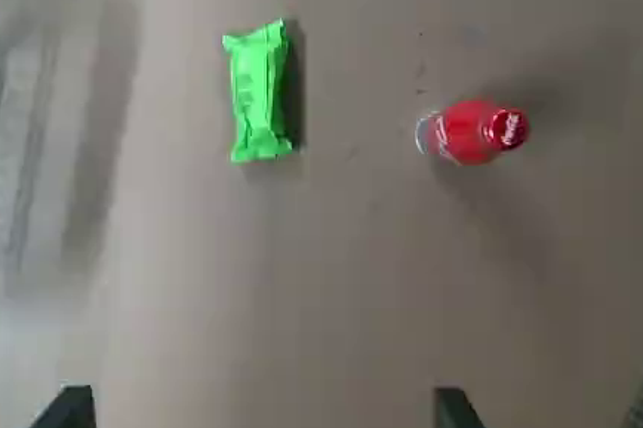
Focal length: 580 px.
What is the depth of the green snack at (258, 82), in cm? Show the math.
True span ≈ 11.9 cm
Endpoints: (254, 32), (264, 159)
Span in the image = √((264 - 254)² + (159 - 32)²) = 127 px
Distance from the camera = focal length × true span / span in the image = 580 × 11.9 / 127 = 54.3 cm
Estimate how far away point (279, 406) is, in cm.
57.5
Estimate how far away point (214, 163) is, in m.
0.560
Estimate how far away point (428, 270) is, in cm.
56.4
